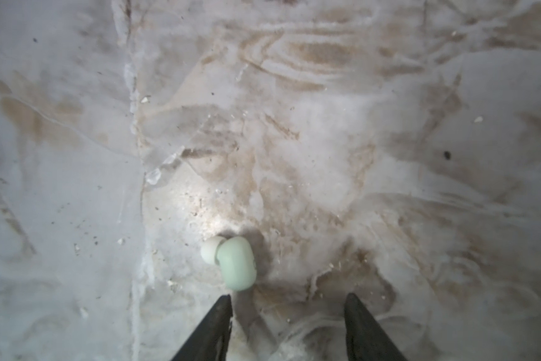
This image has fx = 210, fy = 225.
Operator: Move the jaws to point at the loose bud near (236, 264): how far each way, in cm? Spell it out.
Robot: two centimetres to the left / two centimetres up
